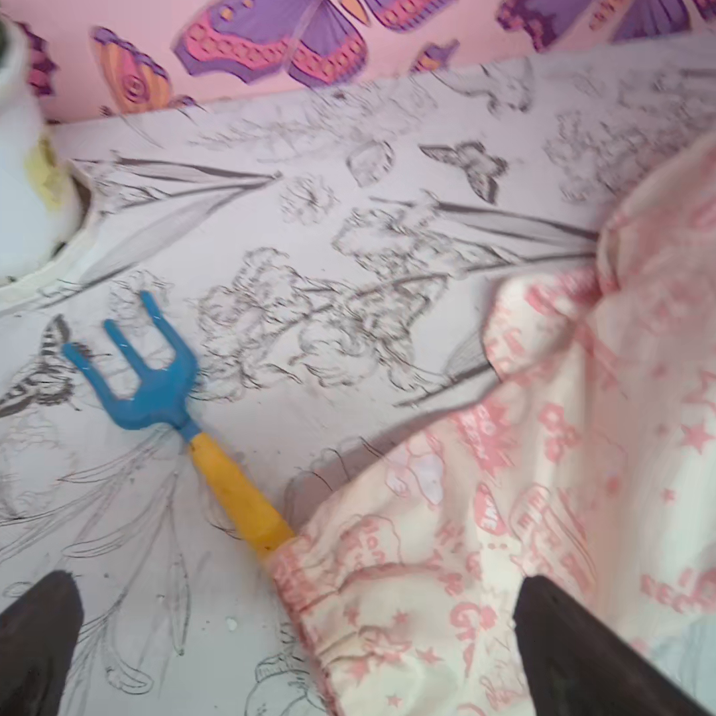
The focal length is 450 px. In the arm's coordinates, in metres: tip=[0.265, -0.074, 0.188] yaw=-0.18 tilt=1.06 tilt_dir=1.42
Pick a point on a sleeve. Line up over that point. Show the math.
Sleeve: at (380, 612)
Going straight down, the gripper lands at: (316, 634)
Offset right in the picture: about 0.031 m
Offset up in the picture: about 0.009 m
Picture right, in the arm's axes = (cos(yaw), sin(yaw)) = (cos(-0.18), sin(-0.18)) = (0.984, -0.179)
Picture up, in the arm's axes = (-sin(yaw), cos(yaw)) = (0.179, 0.984)
Move = offset right * picture right + offset up * picture up = 0.031 * (0.984, -0.179) + 0.009 * (0.179, 0.984) = (0.032, 0.003) m
New position = tip + move = (0.265, -0.074) + (0.032, 0.003) = (0.297, -0.071) m
Length of the move = sqrt(0.032^2 + 0.003^2) = 0.032 m
Lined up before the move (within 0.02 m)? 0.032 >= 0.02, so no
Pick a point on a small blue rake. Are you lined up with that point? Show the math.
Small blue rake: at (160, 392)
Going straight down, the gripper lands at: (316, 634)
Offset right in the picture: about -0.110 m
Offset up in the picture: about 0.140 m
Picture right, in the arm's axes = (cos(yaw), sin(yaw)) = (cos(-0.18), sin(-0.18)) = (0.984, -0.179)
Picture up, in the arm's axes = (-sin(yaw), cos(yaw)) = (0.179, 0.984)
Move = offset right * picture right + offset up * picture up = -0.110 * (0.984, -0.179) + 0.140 * (0.179, 0.984) = (-0.083, 0.157) m
New position = tip + move = (0.265, -0.074) + (-0.083, 0.157) = (0.182, 0.083) m
Length of the move = sqrt((-0.083)^2 + 0.157^2) = 0.178 m
Lined up (within 0.02 m)? 0.178 >= 0.02, so no
